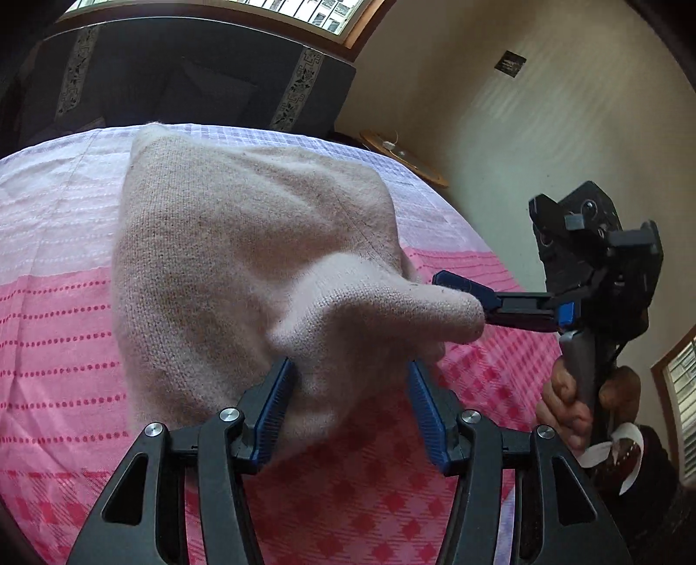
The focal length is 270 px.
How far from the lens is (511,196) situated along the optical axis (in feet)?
4.049

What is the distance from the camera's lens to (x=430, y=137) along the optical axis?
152.0cm

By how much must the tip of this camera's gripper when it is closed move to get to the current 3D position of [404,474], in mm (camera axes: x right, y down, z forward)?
(37, 86, 18)

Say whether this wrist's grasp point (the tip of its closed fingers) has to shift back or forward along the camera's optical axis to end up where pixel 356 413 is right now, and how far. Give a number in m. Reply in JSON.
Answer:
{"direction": "forward", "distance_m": 0.035}

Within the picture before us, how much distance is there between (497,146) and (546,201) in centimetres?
159.2

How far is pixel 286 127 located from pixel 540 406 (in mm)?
1320

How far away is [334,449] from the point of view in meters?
0.142

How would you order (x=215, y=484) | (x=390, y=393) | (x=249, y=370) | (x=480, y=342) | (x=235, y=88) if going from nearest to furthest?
1. (x=215, y=484)
2. (x=249, y=370)
3. (x=390, y=393)
4. (x=480, y=342)
5. (x=235, y=88)

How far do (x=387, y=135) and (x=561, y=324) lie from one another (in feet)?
5.729

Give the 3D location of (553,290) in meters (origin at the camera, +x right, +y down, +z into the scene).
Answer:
(0.177, -0.004, 0.184)

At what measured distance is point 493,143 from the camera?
123.7cm

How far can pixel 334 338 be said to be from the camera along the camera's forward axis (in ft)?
0.417

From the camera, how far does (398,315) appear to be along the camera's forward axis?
0.128m

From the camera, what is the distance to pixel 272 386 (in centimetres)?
9.5

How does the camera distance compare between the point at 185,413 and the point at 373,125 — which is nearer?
the point at 185,413

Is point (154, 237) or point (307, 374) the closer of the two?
point (154, 237)

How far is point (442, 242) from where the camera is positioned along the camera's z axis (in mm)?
419

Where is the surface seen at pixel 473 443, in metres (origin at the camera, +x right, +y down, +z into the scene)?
(0.037, 0.044, 0.064)

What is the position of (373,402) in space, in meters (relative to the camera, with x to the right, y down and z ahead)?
(0.017, 0.075, 0.176)

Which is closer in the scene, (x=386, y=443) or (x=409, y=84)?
(x=386, y=443)

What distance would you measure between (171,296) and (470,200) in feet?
5.442

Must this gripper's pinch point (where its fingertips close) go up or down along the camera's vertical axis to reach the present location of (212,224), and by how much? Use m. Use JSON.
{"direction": "up", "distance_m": 0.068}

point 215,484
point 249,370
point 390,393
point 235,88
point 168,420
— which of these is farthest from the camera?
point 235,88

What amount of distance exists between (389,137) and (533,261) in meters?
1.164

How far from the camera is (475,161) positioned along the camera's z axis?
135.3 centimetres

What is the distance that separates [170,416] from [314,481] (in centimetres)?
8.6

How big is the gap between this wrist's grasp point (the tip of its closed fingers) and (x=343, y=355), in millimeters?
5
